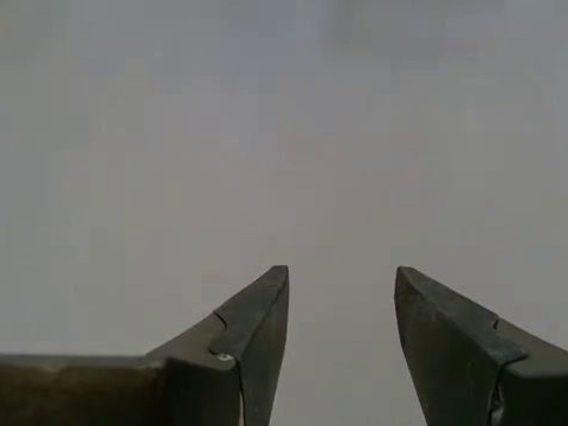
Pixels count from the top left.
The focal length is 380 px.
how far between the spot at (394, 139) and the spot at (139, 315)
(in mm)
Answer:
221 millimeters
Guess how far the spot at (394, 139) is from the lens. (in mm)
Answer:
292 millimeters
How far is the spot at (258, 379) away from the spot at (370, 123) (mm)?
Answer:
253 millimeters
100 millimeters — is the spot at (139, 315) closer than that to the camera? Reply YES or NO.
Answer:
NO
Which lies at the greater depth: the spot at (324, 157) or the spot at (295, 391)?
Answer:
the spot at (324, 157)
please estimate depth for the spot at (258, 379)
(in mm)
Answer:
76 millimeters
